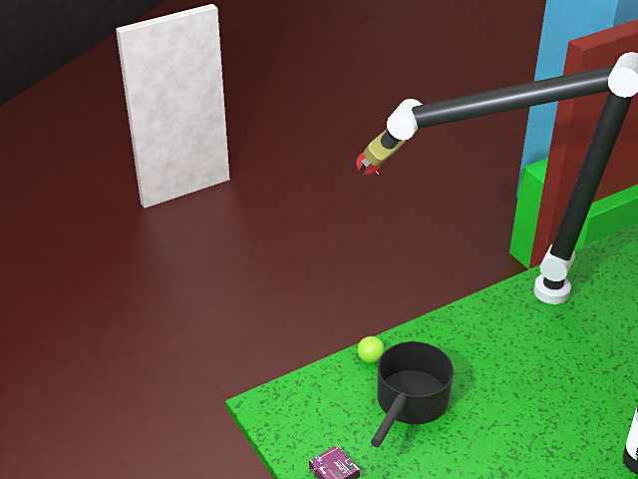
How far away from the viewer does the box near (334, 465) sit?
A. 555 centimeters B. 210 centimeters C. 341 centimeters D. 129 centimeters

B

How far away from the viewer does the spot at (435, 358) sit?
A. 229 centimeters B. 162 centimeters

A

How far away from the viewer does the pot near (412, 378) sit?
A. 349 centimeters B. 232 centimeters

B

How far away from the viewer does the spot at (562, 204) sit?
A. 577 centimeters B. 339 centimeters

B

